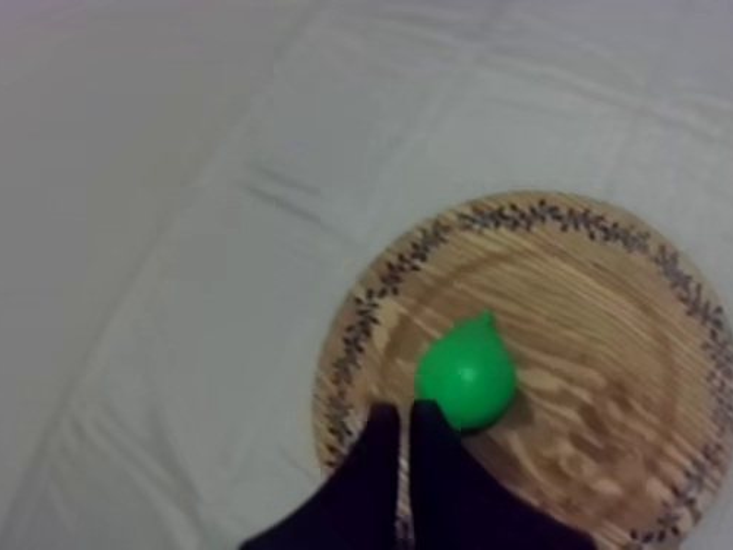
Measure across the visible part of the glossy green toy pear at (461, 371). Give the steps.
Physical size ≈ 7.2 cm
Endpoints: (445, 335), (485, 426)
Size in the image = √((485 - 445)² + (426 - 335)²) = 99 px
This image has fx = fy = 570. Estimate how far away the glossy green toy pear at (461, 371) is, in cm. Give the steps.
Depth = focal length × physical size / size in the image = 570 × 7.2 / 99 = 41.5 cm
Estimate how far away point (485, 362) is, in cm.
38.6
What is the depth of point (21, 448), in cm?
46.4
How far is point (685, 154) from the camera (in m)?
0.44
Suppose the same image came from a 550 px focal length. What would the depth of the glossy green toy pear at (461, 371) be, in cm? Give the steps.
Depth = focal length × physical size / size in the image = 550 × 7.2 / 99 = 40.0 cm
